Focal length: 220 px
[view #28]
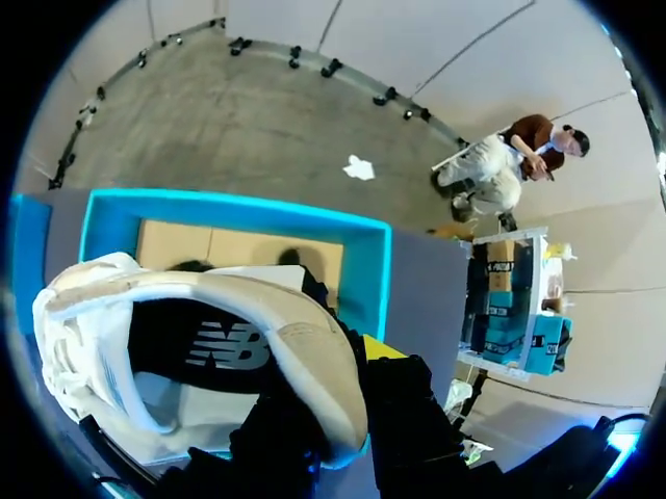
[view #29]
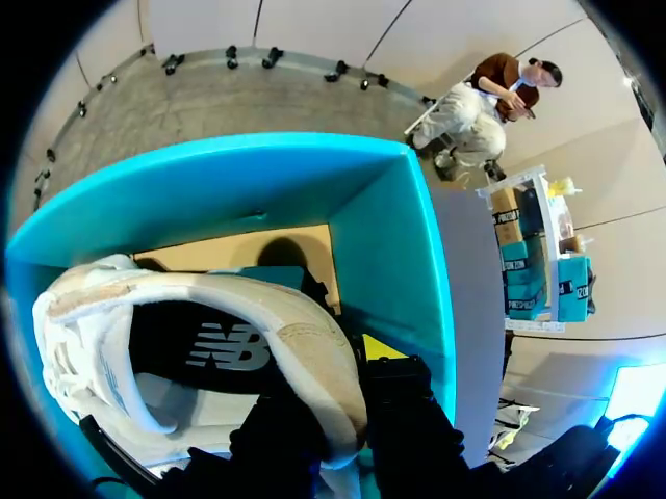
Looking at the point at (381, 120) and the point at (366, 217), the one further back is the point at (381, 120).
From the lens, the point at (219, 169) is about 0.076 metres away.
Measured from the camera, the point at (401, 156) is 0.096 metres away.
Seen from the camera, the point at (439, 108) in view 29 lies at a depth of 1.006 metres.
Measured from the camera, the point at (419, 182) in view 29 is 0.095 metres away.
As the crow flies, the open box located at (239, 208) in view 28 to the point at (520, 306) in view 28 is 1.456 metres.
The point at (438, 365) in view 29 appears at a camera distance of 0.093 metres.
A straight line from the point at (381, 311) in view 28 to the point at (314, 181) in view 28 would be 1.057 metres long.
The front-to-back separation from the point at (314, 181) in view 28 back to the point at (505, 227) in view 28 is 0.685 metres.
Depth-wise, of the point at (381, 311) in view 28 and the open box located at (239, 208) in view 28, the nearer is the open box located at (239, 208) in view 28.
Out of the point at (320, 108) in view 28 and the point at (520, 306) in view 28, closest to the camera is the point at (520, 306) in view 28.
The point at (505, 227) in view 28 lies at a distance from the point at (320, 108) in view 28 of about 2.022 metres.
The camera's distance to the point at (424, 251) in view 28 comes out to 0.427 metres.
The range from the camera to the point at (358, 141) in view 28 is 1.273 metres.
